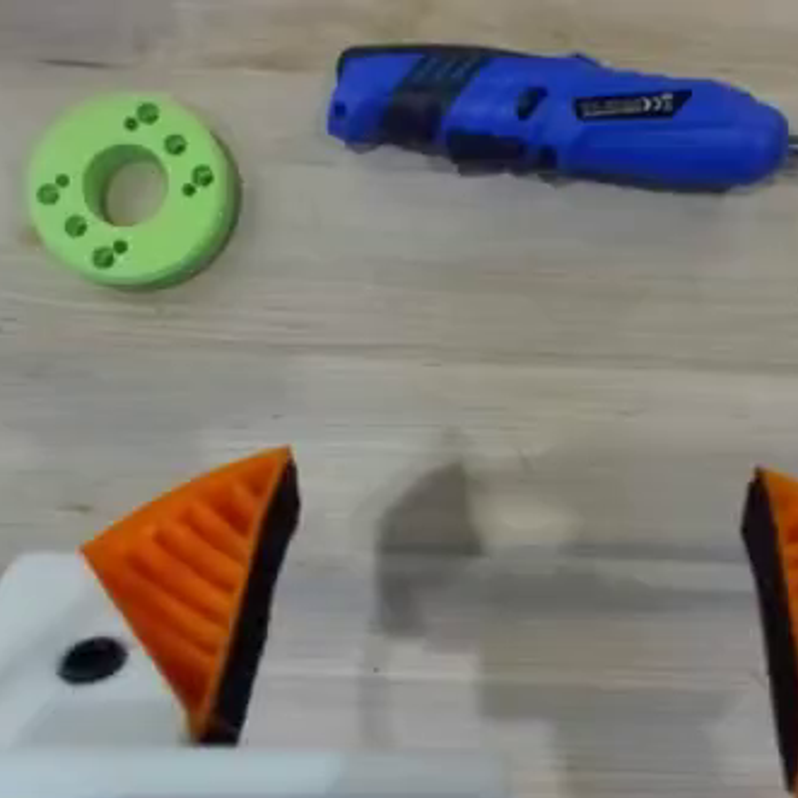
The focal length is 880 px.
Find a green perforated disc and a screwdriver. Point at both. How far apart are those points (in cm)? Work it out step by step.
Green perforated disc: pixel (128, 128), depth ≈ 40.3 cm
Screwdriver: pixel (497, 109), depth ≈ 38.6 cm
Gap across the image ≈ 16.8 cm
Depth gap = 40.3 - 38.6 = 1.7 cm
Straight-line distance = sqrt(gap across the image^2 + depth gap^2) = sqrt(16.8^2 + 1.7^2) = 16.9 cm
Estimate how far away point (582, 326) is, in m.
0.417
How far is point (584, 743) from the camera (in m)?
0.401
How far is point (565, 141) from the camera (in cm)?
38.6
